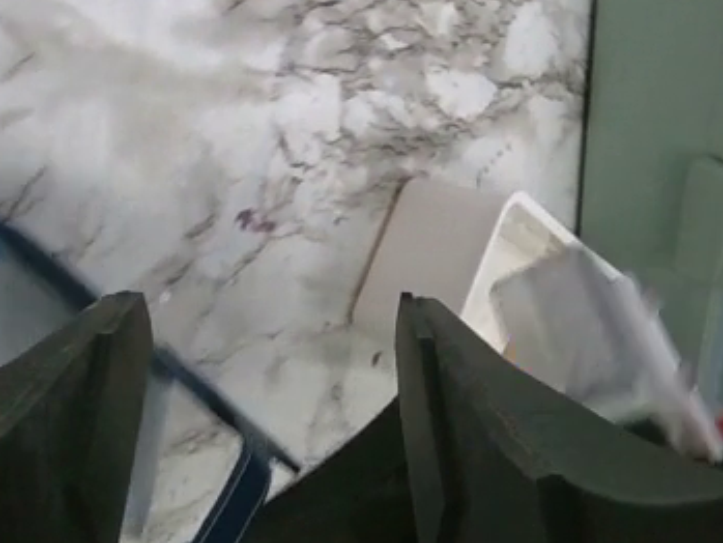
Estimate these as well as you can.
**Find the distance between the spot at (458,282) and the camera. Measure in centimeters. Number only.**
36.2

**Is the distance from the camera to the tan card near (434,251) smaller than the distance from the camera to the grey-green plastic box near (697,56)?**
yes

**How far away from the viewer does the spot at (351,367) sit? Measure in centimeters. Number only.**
43.3

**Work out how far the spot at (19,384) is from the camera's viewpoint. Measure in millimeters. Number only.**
96

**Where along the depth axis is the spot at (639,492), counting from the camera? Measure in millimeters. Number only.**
65

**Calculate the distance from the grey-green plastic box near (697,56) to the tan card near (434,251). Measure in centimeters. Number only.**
23.5

